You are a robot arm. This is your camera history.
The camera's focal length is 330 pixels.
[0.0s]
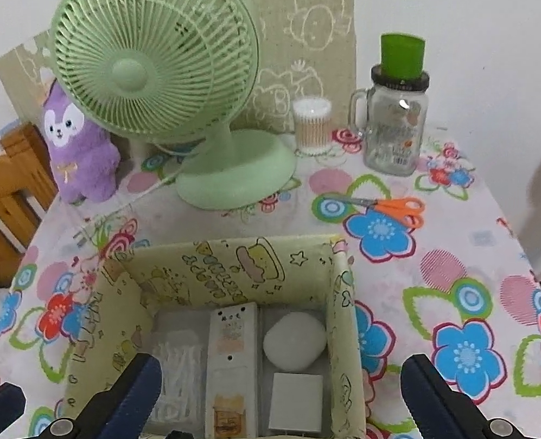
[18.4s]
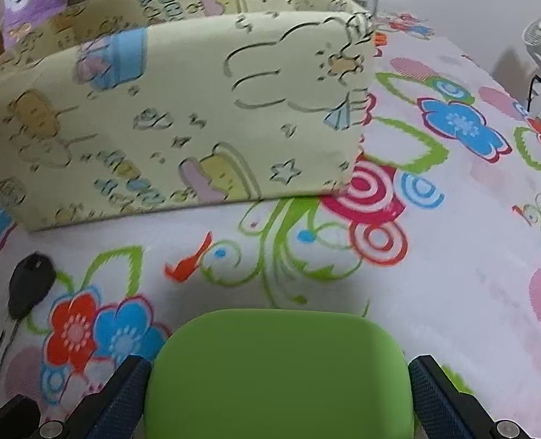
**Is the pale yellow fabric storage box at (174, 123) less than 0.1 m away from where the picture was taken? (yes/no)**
No

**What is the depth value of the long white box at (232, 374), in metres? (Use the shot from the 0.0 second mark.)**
0.244

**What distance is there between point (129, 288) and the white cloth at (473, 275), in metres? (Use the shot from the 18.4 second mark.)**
0.169

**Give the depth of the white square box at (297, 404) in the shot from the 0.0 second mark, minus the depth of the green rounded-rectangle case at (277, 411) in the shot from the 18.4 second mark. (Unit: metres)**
0.126

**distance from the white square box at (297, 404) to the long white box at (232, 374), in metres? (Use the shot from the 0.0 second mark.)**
0.058

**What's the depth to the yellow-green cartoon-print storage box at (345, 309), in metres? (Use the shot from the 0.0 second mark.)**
0.201

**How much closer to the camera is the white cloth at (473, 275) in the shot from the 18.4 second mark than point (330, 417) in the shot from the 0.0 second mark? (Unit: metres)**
0.074

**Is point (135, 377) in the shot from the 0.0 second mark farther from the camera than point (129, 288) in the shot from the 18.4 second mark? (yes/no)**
No

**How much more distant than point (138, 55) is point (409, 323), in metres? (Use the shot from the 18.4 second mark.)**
0.030

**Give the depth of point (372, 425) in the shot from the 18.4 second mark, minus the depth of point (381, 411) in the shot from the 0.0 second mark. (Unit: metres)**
-0.143

